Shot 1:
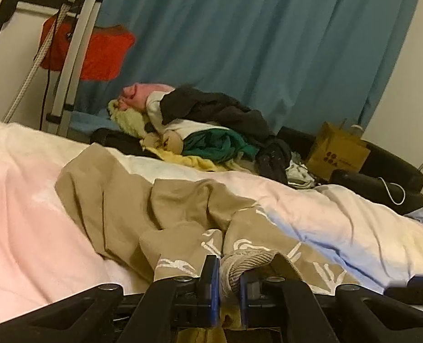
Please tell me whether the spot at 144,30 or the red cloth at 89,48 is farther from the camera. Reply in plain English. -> The spot at 144,30 is the farther one.
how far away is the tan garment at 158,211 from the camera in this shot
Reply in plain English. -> Roughly 0.38 metres from the viewpoint.
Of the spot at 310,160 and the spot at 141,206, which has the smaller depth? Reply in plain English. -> The nearer one is the spot at 141,206.
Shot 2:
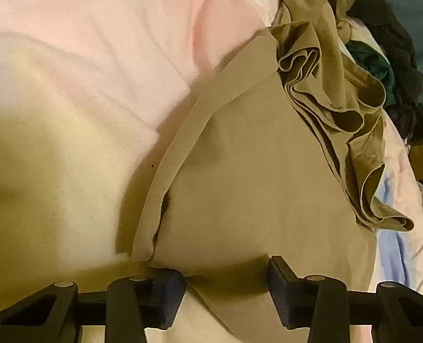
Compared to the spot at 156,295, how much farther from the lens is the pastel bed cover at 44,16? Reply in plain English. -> The pastel bed cover at 44,16 is farther by 0.02 metres.
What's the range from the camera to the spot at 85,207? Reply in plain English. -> Around 0.12 metres.
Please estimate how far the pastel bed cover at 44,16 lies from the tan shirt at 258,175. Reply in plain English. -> That's roughly 0.13 metres.
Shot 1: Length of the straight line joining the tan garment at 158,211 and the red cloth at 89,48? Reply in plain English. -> Straight line: 0.93 metres.
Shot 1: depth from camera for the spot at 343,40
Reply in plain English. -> Its depth is about 1.75 metres.
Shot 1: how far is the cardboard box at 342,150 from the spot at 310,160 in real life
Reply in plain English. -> Looks like 0.18 metres.
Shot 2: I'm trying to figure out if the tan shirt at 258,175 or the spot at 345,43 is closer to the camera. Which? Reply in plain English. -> The tan shirt at 258,175, by the look of it.
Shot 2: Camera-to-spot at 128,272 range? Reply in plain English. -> Roughly 0.13 metres.
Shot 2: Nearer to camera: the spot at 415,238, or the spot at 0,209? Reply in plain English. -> The closer one is the spot at 0,209.
